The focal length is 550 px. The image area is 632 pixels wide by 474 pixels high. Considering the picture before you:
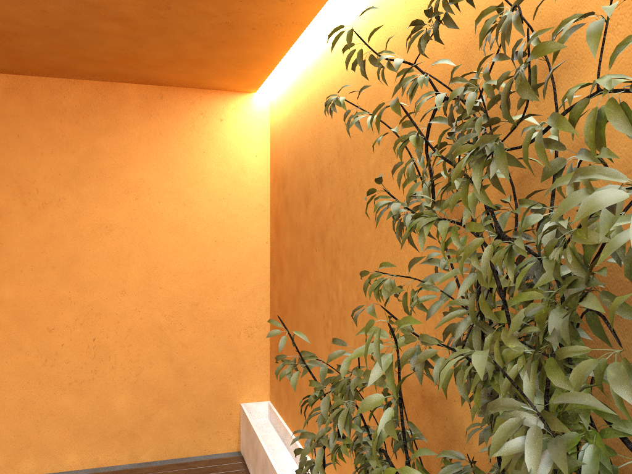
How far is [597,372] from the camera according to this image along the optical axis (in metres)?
0.79

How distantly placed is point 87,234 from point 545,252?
3899 mm

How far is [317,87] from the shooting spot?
10.9 ft

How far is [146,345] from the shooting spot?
14.3 feet

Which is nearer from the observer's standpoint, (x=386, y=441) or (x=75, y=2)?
(x=386, y=441)

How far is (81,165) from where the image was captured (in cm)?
420

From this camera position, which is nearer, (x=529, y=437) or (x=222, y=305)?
(x=529, y=437)

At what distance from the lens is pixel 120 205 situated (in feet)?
14.1

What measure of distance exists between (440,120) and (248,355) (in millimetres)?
3424

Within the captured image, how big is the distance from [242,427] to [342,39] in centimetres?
313

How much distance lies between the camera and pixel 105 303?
14.0 ft

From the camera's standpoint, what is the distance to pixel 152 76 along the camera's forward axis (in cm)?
410

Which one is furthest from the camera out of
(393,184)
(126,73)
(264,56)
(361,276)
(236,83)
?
(236,83)

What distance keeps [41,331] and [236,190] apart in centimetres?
184

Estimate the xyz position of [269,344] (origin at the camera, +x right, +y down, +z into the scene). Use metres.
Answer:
(-0.40, 0.91, 4.64)

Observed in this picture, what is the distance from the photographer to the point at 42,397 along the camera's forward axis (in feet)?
13.6

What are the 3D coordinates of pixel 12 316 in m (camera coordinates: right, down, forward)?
(-2.26, 0.59, 4.07)

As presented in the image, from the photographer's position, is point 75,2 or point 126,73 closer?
point 75,2

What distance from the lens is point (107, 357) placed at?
427 cm

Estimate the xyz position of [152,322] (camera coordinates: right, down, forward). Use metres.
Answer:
(-1.31, 0.68, 4.36)

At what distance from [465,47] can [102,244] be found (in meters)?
3.34

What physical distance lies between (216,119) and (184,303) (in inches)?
60.0

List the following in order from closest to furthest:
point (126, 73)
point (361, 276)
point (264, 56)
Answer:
point (361, 276)
point (264, 56)
point (126, 73)
